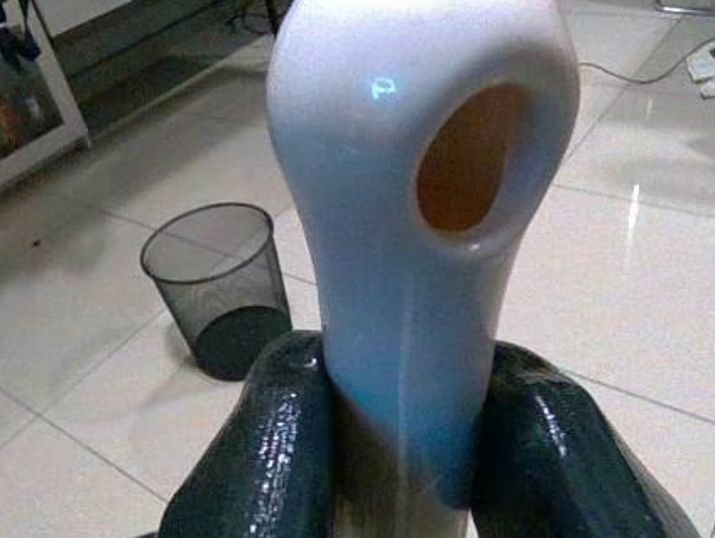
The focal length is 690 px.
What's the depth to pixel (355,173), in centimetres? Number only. 6
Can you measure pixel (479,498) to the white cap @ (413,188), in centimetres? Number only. 4
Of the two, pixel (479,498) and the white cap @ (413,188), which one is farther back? pixel (479,498)
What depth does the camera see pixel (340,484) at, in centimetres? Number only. 9
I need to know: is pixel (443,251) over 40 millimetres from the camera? Yes.
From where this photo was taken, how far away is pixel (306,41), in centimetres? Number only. 6
